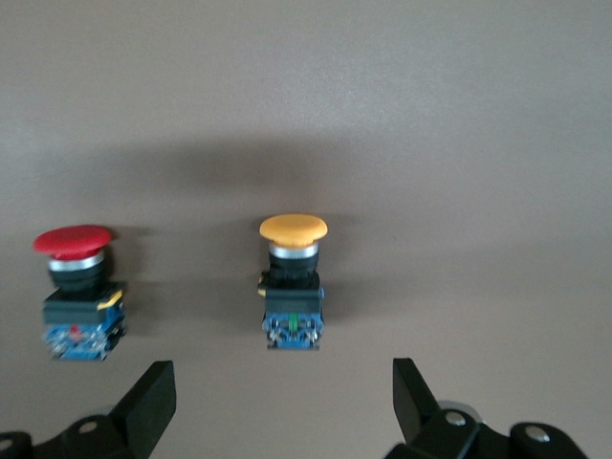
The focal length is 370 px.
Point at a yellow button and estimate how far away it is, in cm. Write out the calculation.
Position in the image: (290, 229)
Endpoints: (260, 231), (326, 231)
Apparent span = 326 - 260 = 66 px
Physical span ≈ 4.0 cm
Distance = focal length · physical span / apparent span = 370 · 4.0 / 66 = 22.4 cm
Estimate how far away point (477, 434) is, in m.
0.10
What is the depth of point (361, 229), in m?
0.24
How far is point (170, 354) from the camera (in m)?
0.26
